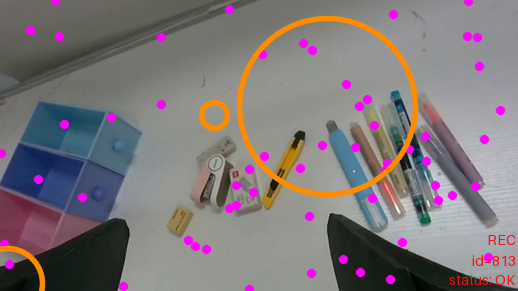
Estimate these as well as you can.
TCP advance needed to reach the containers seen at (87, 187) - 9 inches
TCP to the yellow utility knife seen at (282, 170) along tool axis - 8 inches
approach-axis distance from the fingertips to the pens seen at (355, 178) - 7 inches
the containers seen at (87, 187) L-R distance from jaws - left: 8 inches
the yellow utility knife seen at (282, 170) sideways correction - right: 2 inches
